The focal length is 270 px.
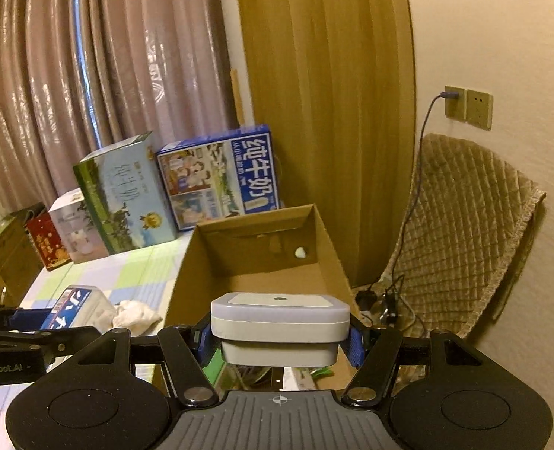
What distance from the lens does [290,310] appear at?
0.341 ft

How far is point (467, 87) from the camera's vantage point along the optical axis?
517 mm

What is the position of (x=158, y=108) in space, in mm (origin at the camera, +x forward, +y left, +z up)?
(1315, 630, 639)

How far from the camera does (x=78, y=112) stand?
3.958ft

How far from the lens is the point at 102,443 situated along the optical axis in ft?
0.106

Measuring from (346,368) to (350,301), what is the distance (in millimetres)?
123

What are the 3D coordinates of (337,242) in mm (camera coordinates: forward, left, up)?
(945, -208, -60)

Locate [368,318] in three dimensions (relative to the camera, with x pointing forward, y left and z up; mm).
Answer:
(736, -263, -265)

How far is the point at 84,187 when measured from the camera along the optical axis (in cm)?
56.7

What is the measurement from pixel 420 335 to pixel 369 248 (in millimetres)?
382

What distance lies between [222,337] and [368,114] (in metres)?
0.797

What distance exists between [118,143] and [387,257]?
0.998 metres

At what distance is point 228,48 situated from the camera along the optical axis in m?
1.242

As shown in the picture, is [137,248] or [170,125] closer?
[137,248]

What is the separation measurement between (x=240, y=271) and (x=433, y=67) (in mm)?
758

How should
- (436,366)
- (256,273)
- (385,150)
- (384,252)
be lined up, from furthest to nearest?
1. (384,252)
2. (385,150)
3. (256,273)
4. (436,366)

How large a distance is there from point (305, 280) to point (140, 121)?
1359 mm

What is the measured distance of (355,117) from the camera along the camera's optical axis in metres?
0.745

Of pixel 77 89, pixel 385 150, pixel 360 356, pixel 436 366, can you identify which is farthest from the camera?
pixel 77 89

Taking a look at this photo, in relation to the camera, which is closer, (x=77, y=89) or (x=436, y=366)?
(x=436, y=366)

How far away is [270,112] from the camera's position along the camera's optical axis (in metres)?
0.698

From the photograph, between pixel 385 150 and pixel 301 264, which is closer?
pixel 301 264

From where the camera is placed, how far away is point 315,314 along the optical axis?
0.103m
